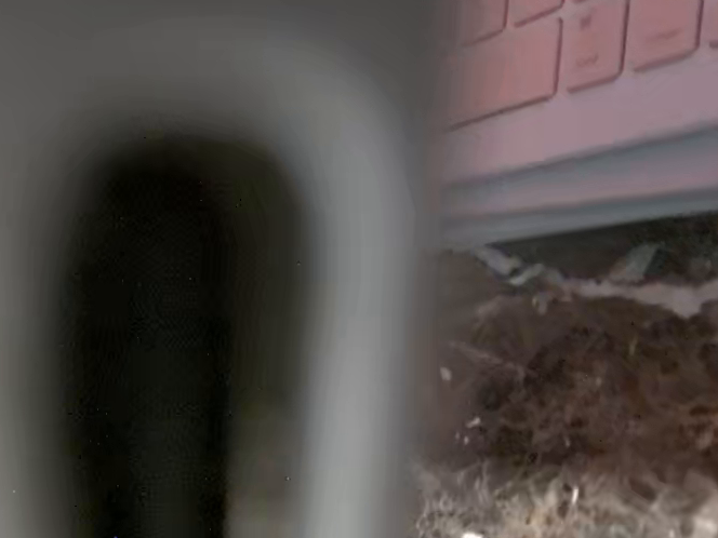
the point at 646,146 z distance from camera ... 20.5 cm.
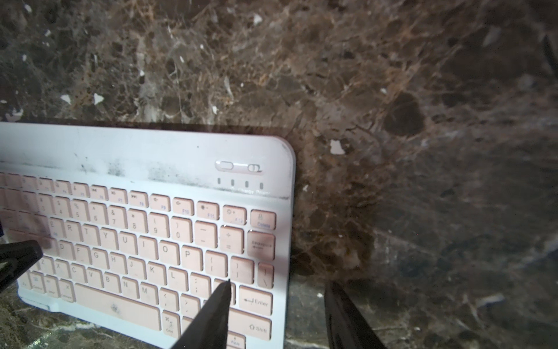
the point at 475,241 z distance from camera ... 8.6 cm.
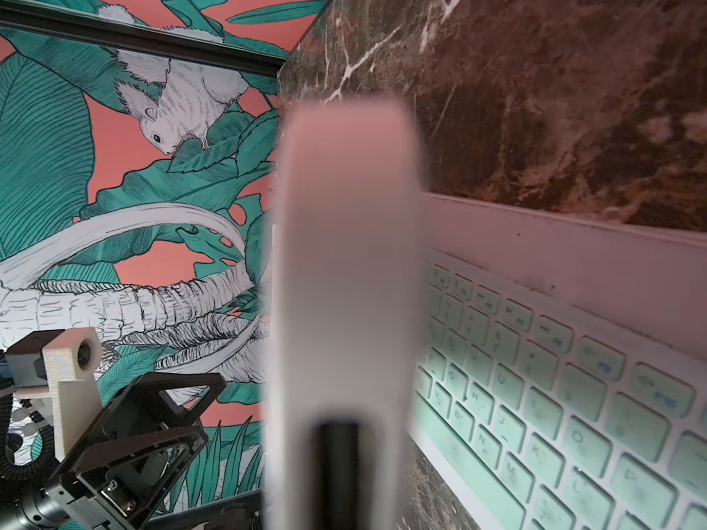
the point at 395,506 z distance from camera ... 28.2 cm.
